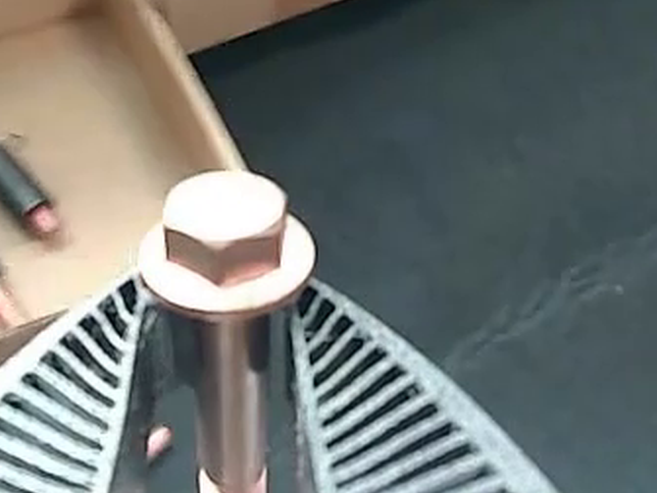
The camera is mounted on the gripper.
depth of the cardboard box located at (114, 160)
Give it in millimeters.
388 millimeters
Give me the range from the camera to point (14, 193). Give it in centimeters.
35.8 centimeters
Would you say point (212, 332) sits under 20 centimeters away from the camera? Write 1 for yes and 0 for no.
1
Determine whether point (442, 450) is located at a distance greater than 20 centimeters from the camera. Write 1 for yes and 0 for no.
0
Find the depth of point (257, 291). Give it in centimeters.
11.4 centimeters
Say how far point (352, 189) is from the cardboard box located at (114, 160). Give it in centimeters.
10.8 centimeters
